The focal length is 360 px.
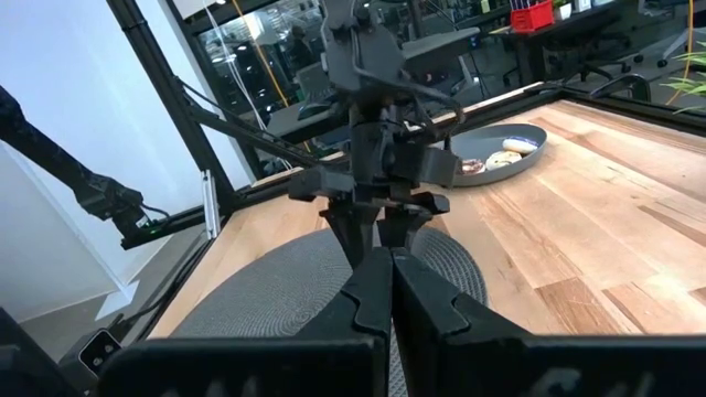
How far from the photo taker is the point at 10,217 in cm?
243.6

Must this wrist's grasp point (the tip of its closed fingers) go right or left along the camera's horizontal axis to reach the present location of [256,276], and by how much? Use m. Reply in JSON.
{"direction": "left", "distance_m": 0.149}

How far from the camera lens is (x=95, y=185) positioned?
0.727m

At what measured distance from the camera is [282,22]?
3.468 meters

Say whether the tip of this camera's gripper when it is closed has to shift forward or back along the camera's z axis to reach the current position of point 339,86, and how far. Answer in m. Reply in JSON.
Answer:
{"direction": "forward", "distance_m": 0.176}

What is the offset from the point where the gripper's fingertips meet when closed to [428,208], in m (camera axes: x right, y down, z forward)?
(0.063, -0.010, 0.270)

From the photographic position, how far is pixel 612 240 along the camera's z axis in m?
0.321

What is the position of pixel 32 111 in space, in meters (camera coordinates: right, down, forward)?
(-2.151, -0.587, 2.339)

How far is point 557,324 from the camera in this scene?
26.5 centimetres

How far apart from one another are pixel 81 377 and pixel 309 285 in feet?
0.827

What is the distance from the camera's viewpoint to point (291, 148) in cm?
78.6

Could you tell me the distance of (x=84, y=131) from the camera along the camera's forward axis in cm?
259.1

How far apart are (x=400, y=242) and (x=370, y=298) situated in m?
0.296

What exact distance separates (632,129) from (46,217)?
3.230m

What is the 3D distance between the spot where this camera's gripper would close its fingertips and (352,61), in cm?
21.4

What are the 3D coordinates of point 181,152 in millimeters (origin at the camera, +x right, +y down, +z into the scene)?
(-1605, -436, 3233)

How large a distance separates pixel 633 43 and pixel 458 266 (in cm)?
410.6

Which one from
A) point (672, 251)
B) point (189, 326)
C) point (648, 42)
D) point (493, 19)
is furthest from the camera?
point (648, 42)

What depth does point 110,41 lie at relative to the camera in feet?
9.155

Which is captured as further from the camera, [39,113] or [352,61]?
[39,113]

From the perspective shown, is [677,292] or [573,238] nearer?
[677,292]

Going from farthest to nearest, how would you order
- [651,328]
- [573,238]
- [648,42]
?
[648,42]
[573,238]
[651,328]

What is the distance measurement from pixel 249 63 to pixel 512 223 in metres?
3.742

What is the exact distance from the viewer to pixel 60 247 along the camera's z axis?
8.403ft

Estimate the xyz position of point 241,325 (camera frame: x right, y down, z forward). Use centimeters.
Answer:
(-13.1, 13.9, 39.8)

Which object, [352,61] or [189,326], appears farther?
[189,326]

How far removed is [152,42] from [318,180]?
1.947 feet
